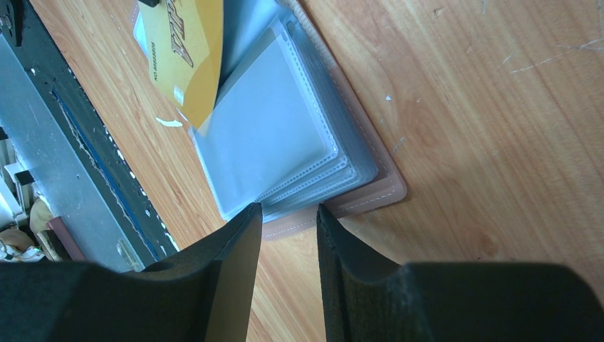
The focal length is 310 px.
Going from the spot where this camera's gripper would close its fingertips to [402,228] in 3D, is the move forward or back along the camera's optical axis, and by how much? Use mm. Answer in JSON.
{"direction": "back", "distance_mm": 21}

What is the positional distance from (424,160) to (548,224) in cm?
4.2

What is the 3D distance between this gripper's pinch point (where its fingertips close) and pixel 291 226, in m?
0.027

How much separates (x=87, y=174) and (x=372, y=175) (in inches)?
15.77

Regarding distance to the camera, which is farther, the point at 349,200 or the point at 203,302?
the point at 349,200

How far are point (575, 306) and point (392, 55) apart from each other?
0.301ft

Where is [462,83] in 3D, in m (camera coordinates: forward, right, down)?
(0.095, 0.051, -0.027)

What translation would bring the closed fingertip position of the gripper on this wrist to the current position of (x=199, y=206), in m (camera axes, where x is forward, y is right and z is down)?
(0.086, -0.071, 0.009)

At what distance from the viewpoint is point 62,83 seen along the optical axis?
0.321 metres

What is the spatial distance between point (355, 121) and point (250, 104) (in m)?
0.046

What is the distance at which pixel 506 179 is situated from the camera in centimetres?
9.8

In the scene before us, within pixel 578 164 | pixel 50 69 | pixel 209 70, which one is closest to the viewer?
pixel 578 164

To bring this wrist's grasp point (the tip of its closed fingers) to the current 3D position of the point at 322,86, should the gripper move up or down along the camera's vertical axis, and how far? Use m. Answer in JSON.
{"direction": "up", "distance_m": 0.050}

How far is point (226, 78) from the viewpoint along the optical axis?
0.467 ft

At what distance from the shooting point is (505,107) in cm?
9.0

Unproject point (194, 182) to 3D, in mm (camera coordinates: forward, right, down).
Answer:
(226, -77, 9)

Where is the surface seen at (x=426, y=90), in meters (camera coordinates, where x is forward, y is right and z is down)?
(0.102, 0.043, -0.026)

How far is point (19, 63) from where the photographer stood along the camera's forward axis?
0.385 metres

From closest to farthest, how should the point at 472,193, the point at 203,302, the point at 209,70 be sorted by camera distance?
the point at 203,302 < the point at 472,193 < the point at 209,70

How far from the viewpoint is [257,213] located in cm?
13.1

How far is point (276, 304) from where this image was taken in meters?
0.219

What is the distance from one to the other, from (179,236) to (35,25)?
10.16 inches

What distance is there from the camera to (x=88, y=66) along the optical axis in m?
0.268

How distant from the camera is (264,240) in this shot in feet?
0.644

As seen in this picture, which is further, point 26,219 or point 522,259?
point 26,219

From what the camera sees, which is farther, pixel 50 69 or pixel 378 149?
pixel 50 69
